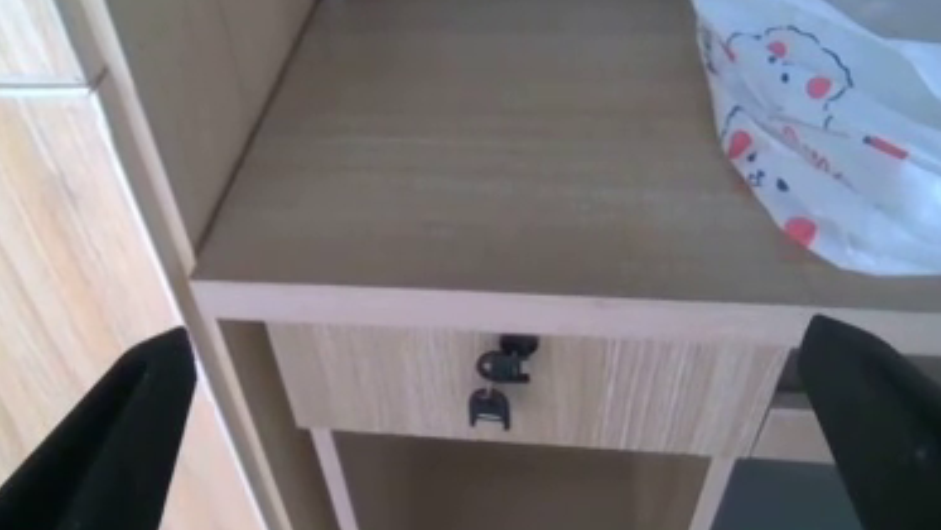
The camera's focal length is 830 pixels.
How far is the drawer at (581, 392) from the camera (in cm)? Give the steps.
Physical size ≈ 28.8 cm
Endpoints: (283, 377), (767, 402)
Size in the image = √((767 − 283)² + (402 − 377)²) = 485 px
Depth = focal length × physical size / size in the image = 830 × 28.8 / 485 = 49.3 cm
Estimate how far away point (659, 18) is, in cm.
57.8
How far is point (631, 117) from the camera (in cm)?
51.0
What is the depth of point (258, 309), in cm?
44.8
